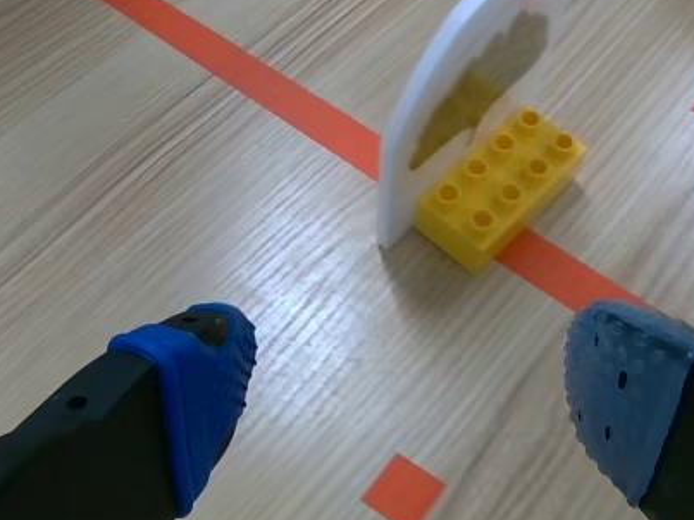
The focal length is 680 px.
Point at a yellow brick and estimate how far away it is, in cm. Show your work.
Location: (514, 174)
Edge pixels: (439, 245), (556, 128)
Span in pixels = √((556 − 439)² + (245 − 128)²) = 165 px
Physical span ≈ 6.7 cm
Depth = focal length × physical span / span in pixels = 680 × 6.7 / 165 = 27.6 cm
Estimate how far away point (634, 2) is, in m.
0.33
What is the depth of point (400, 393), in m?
0.24
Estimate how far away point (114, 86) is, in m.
0.32
